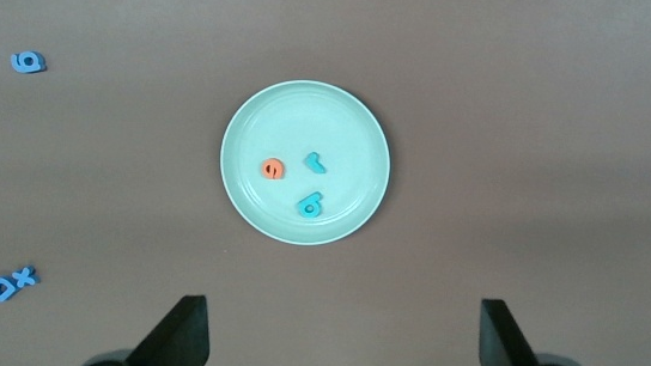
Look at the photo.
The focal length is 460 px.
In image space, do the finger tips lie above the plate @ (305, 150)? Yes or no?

No.

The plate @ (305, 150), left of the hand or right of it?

Left.

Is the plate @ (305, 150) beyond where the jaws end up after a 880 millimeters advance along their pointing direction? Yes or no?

No.

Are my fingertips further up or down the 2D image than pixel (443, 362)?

Up.

